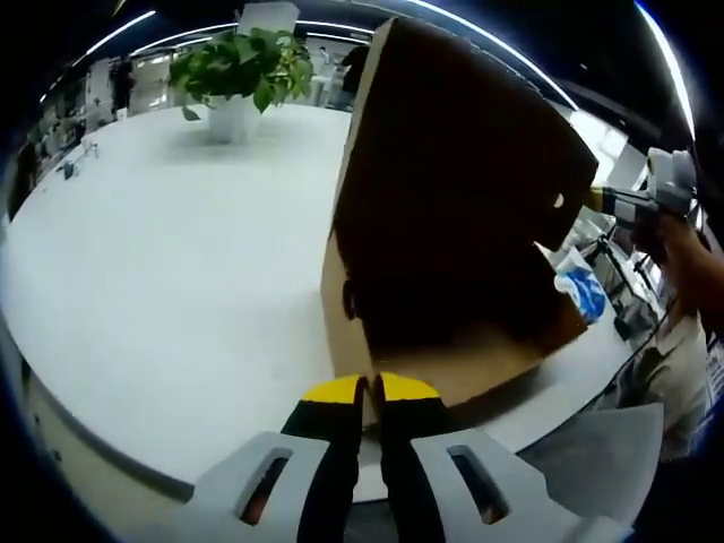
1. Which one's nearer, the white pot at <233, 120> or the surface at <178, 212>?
surface at <178, 212>
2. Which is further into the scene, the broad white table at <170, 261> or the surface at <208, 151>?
surface at <208, 151>
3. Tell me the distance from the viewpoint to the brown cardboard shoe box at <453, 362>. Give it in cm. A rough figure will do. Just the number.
21
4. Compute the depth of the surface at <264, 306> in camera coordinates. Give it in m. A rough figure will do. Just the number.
0.22
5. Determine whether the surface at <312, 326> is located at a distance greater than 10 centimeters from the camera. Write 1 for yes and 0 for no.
1
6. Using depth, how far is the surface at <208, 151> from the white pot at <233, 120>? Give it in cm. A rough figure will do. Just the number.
9
